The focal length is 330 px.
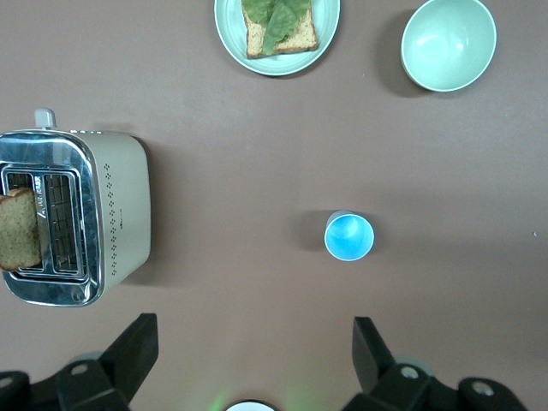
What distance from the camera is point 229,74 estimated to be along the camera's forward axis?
569 millimetres

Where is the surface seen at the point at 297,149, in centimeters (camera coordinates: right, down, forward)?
(3.7, -10.6, 58.7)

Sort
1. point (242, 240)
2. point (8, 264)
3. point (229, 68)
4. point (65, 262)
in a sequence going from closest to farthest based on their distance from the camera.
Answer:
point (8, 264) < point (65, 262) < point (229, 68) < point (242, 240)

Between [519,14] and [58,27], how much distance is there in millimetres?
764

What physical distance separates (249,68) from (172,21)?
157 mm

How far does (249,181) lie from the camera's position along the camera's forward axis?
0.604 metres

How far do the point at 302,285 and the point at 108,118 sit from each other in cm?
47.4

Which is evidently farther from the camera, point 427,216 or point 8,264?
point 427,216

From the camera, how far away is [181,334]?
67.7cm

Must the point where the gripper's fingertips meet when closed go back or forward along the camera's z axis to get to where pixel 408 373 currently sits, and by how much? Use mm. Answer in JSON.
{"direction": "back", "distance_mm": 61}

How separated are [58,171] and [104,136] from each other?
0.322ft

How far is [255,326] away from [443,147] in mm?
483

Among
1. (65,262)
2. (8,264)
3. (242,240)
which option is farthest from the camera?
(242,240)

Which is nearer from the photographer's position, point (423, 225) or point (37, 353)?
point (423, 225)

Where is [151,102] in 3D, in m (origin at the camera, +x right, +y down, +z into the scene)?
(-0.222, -0.190, 0.587)

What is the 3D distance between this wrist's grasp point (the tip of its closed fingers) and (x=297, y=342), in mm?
540

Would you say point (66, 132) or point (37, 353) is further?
point (37, 353)

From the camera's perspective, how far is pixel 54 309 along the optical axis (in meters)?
0.684

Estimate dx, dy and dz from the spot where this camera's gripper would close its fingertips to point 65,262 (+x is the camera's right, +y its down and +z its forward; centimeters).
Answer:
(-29.9, 1.6, 31.8)

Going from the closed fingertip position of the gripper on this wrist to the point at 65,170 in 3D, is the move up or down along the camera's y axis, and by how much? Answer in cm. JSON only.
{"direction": "up", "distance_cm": 11.3}

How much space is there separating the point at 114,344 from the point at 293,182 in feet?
1.630

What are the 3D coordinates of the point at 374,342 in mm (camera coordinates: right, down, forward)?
(37, 50, 124)

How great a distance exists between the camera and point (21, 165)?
1.446ft

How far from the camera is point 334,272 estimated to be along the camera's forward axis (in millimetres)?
628

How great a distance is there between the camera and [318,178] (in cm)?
59.5

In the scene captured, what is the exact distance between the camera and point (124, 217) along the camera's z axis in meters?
0.518

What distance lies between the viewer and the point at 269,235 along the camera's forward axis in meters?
0.622
